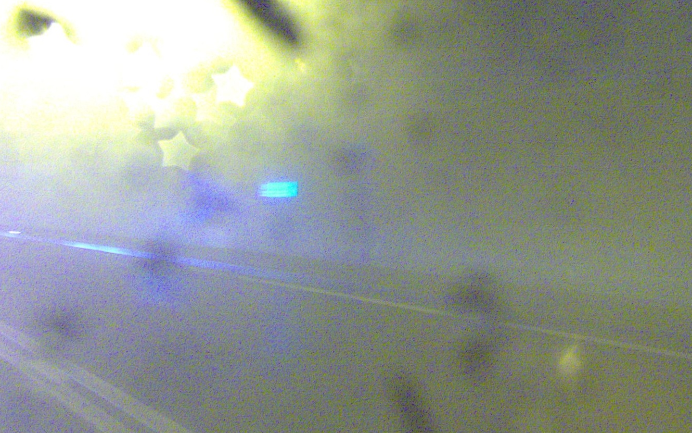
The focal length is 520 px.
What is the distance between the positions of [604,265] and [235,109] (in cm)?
847

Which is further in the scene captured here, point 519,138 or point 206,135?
point 206,135

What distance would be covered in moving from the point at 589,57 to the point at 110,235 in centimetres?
1437

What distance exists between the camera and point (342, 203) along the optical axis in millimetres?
9617

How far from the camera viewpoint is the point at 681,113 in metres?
5.57

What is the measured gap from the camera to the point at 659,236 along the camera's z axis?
5.77 meters

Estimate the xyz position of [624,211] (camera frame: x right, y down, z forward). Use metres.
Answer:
(3.38, -0.05, 6.06)

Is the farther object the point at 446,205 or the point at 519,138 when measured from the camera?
the point at 446,205

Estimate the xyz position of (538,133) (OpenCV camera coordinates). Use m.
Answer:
(2.62, -1.10, 6.80)

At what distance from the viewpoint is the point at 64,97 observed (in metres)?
17.8

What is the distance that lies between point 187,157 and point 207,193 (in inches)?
57.1

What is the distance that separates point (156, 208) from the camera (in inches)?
574

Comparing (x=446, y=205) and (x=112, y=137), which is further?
(x=112, y=137)

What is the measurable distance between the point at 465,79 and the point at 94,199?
47.0 ft

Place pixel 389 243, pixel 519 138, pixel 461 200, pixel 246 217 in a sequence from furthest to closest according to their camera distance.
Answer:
1. pixel 246 217
2. pixel 389 243
3. pixel 461 200
4. pixel 519 138

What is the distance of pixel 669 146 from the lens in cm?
569

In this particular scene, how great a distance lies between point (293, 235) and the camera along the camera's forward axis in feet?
34.1

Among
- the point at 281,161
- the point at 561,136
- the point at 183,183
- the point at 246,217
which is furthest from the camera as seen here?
the point at 183,183

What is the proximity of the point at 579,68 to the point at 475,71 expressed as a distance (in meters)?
1.51

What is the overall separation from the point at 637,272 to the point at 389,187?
4104mm

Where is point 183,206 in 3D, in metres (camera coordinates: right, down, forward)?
(-4.07, -0.26, 13.57)

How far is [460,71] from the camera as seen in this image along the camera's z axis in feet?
24.9

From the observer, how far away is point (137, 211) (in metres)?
15.4
